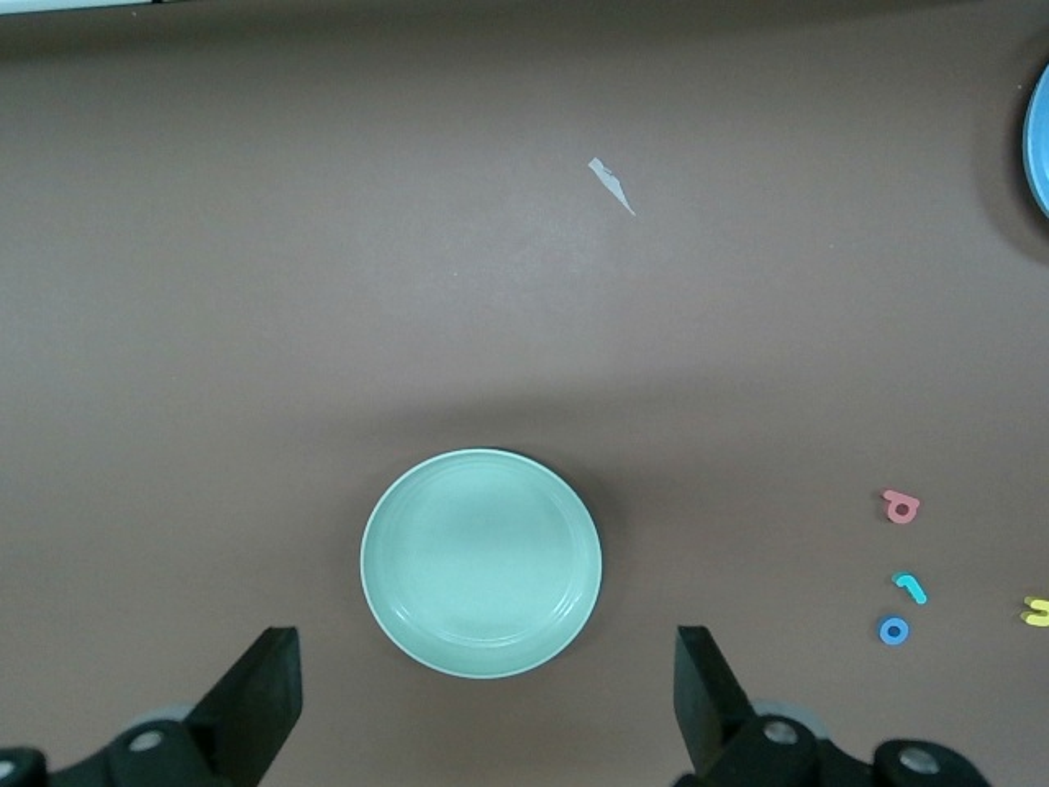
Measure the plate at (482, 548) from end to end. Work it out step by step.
Physical size ≈ 19.9 cm
Edge pixels: (361, 564), (600, 564)
Size in the image = 600 − 361 = 239 px
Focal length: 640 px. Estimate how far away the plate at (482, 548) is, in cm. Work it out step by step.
Distance = focal length × physical size / size in the image = 640 × 19.9 / 239 = 53.3 cm
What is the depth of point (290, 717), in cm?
14.3
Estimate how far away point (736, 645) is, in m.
0.555
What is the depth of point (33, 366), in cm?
53.0
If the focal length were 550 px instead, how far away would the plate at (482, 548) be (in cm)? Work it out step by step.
Distance = focal length × physical size / size in the image = 550 × 19.9 / 239 = 45.8 cm
